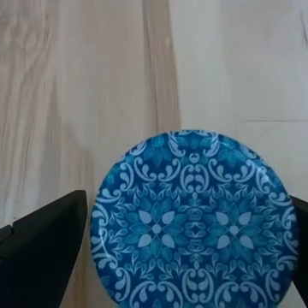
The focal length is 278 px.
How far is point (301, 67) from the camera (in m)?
0.163
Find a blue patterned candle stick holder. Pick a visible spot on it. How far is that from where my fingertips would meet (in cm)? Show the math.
Where the fingertips would meet: at (178, 205), depth ≈ 11.0 cm
Blue patterned candle stick holder: at (195, 217), depth ≈ 8.6 cm
Forward = object depth - fingertip depth = 8.6 - 11.0 = -2.4 cm
Right of the fingertips ≈ 0.3 cm
Down from the fingertips ≈ 0.0 cm
Total distance = √(forward² + right² + down²) = √((-2.4)² + 0.3² + 0.0²) = 2.4 cm
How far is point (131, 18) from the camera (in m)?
0.158
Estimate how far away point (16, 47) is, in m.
0.144
